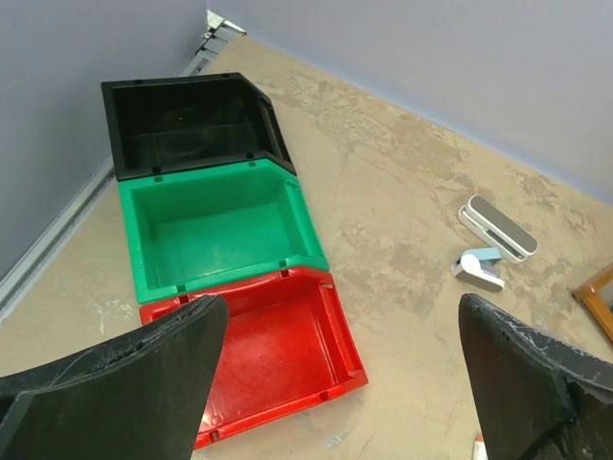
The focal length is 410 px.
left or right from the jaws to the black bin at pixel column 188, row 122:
left
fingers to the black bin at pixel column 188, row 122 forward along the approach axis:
35.7 centimetres
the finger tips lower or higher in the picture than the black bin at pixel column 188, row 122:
lower
